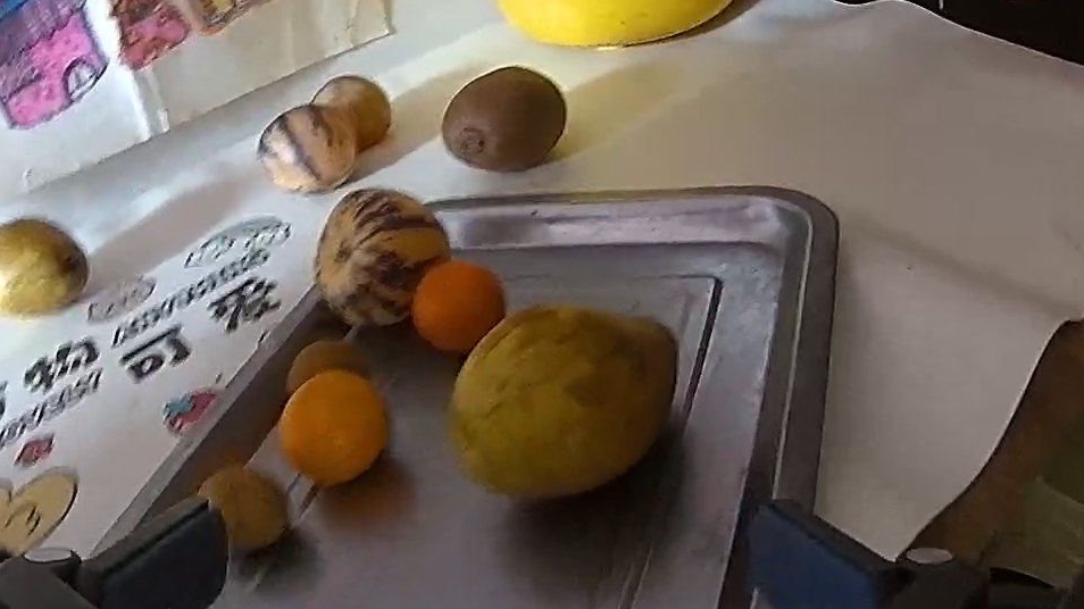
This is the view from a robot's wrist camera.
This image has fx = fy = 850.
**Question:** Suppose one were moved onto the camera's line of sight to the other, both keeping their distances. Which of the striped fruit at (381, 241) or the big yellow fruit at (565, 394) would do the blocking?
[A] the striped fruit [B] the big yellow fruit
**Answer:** B

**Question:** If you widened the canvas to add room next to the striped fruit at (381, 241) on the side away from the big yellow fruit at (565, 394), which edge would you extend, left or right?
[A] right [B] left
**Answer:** B

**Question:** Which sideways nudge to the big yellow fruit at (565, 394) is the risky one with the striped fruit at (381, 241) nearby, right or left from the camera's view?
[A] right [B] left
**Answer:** B

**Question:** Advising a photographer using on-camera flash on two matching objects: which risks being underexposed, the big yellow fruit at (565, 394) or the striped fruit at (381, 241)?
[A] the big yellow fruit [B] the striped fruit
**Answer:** B

